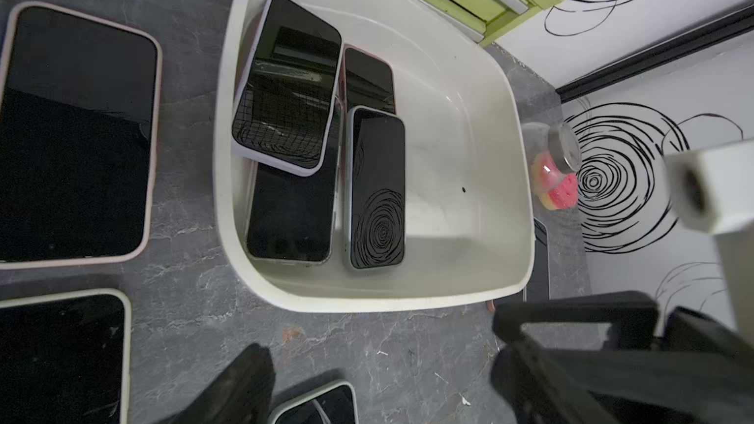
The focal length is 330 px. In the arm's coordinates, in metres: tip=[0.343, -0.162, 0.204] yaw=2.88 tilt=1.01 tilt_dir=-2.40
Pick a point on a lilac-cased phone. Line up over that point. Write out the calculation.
Lilac-cased phone: pixel (285, 85)
Where the gripper would land: (211, 316)
Gap right in the image ≈ 0.021 m
Gap up in the image ≈ 0.169 m
Image right, in the arm's axes = (cos(yaw), sin(yaw)) = (cos(2.88), sin(2.88)) = (-0.966, 0.259)
Image up, in the arm's axes = (-sin(yaw), cos(yaw)) = (-0.259, -0.966)
Move = gap right · image right + gap up · image up = 0.021 · (-0.966, 0.259) + 0.169 · (-0.259, -0.966) = (-0.064, -0.158) m
Target = tip + move = (0.343, -0.162) + (-0.064, -0.158) = (0.279, -0.320) m
Length of the move = √((-0.064)² + (-0.158)²) = 0.170 m
Already lined up (within 0.02 m)? 0.170 ≥ 0.02, so no
